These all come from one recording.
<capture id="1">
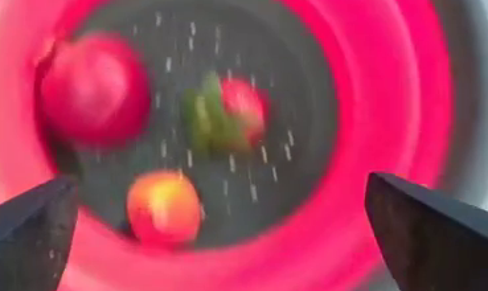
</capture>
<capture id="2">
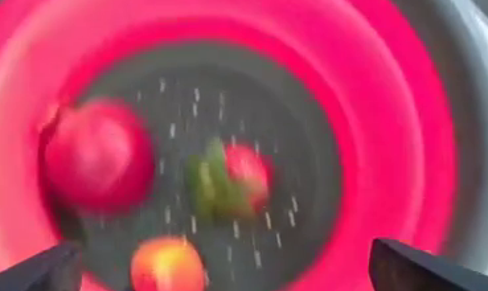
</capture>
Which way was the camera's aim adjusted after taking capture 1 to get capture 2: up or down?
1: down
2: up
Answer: 2: up
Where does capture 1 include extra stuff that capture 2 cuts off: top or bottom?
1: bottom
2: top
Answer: 1: bottom
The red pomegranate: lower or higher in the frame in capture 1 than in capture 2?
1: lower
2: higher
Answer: 2: higher
